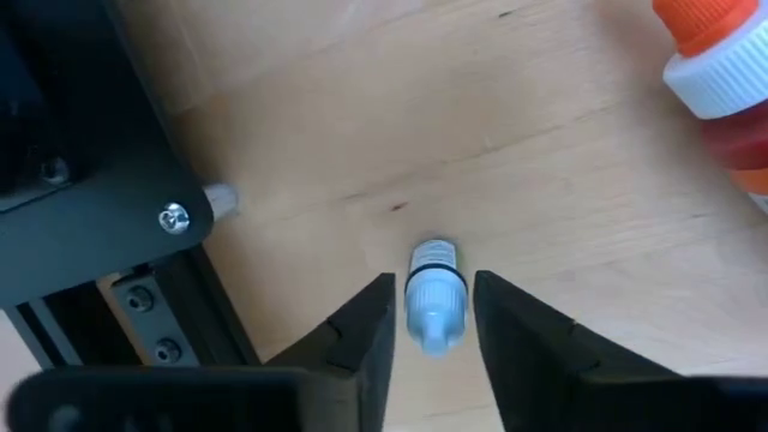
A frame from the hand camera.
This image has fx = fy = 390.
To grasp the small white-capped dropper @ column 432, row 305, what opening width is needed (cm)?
1.7 cm

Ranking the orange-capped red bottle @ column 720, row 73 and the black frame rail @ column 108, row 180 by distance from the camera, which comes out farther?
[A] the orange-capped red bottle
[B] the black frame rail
[B]

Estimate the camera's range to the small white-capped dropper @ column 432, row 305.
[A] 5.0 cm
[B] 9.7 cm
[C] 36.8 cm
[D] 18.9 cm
[B]

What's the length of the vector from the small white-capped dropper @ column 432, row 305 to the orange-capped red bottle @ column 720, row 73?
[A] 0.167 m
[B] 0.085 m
[B]

